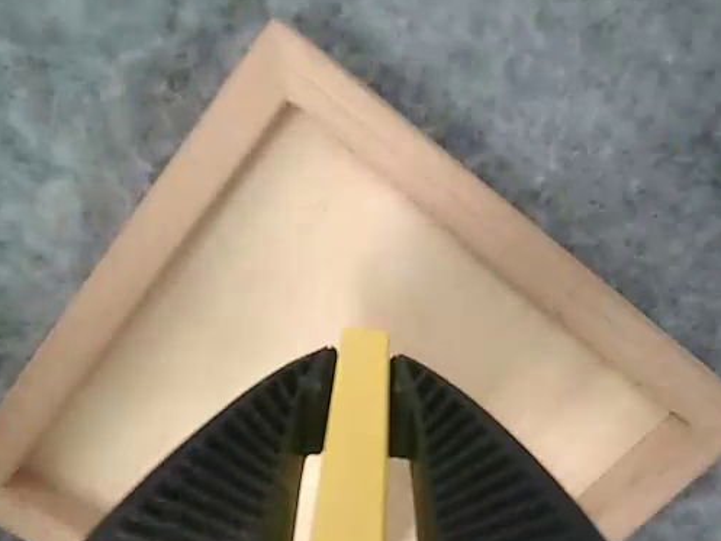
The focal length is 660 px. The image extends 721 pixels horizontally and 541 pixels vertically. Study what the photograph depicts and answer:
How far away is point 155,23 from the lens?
0.121m

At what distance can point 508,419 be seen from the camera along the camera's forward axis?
14.4cm

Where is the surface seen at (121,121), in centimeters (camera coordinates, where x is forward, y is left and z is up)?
(12.7, 4.6, 2.9)

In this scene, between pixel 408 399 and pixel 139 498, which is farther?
pixel 408 399

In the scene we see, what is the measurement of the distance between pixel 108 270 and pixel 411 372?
0.064m

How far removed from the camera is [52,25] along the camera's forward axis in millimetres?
122

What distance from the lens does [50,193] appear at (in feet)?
0.436

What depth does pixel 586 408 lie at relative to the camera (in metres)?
0.141

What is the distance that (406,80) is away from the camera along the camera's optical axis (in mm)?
122

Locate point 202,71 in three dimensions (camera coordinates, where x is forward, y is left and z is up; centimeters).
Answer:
(12.4, 2.9, 3.7)

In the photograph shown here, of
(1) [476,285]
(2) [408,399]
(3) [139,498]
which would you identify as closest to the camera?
(3) [139,498]

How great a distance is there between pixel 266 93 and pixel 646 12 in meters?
0.070

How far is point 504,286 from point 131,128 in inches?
3.11

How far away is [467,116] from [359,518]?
0.244 feet

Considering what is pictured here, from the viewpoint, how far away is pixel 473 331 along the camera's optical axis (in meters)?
0.136

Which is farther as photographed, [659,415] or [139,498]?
[659,415]

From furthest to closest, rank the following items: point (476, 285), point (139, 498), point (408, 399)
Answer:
point (476, 285), point (408, 399), point (139, 498)

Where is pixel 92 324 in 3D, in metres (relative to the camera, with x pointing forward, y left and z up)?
(0.139, 0.055, -0.011)

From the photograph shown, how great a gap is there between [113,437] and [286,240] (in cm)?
6.2

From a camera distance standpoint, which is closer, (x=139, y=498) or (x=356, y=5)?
(x=139, y=498)

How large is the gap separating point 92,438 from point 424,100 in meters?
0.104

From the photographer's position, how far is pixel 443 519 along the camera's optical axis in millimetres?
86

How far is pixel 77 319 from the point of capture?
0.453ft
